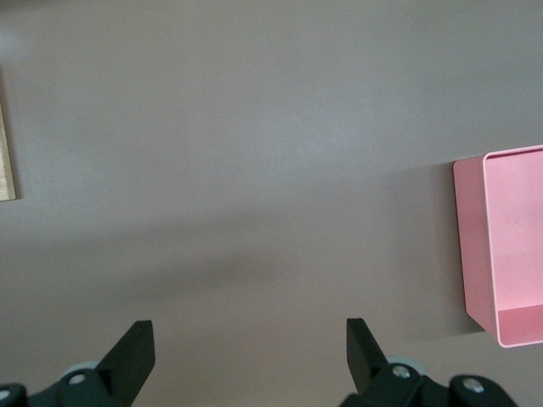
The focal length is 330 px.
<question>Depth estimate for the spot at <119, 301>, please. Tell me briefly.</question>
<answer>That's 61.7 cm.</answer>
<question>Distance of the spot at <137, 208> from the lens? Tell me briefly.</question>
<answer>Its depth is about 60.3 cm.</answer>
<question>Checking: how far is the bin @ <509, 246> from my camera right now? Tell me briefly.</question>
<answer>61.5 cm or so.</answer>
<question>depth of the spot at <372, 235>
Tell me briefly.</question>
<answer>Depth: 61.4 cm.</answer>
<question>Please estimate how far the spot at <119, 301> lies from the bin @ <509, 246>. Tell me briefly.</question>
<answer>Around 74.5 cm.</answer>
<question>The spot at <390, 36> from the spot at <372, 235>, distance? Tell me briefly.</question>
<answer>That's roughly 36.2 cm.</answer>
